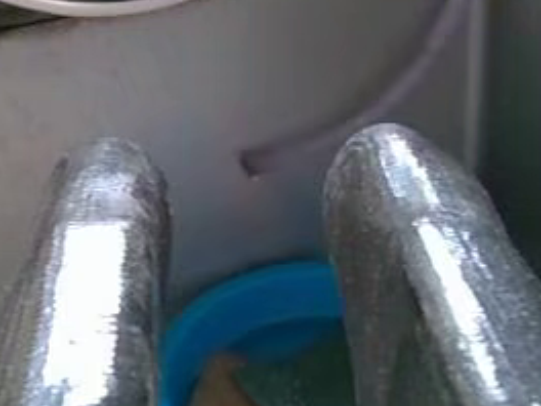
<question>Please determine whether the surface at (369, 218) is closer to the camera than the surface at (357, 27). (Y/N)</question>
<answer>Y.</answer>
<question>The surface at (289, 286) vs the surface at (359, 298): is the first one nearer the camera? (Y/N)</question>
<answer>N.</answer>
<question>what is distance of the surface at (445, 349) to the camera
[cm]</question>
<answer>The distance from the camera to the surface at (445, 349) is 6.5 cm.</answer>
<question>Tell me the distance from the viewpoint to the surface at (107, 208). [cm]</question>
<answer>The camera is separated from the surface at (107, 208) by 7.5 cm.</answer>
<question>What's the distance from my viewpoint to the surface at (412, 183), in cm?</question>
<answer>The photo places the surface at (412, 183) at a depth of 8.1 cm.</answer>
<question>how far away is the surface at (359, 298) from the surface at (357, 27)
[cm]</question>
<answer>Between the surface at (357, 27) and the surface at (359, 298), the distance is 34.3 cm.</answer>
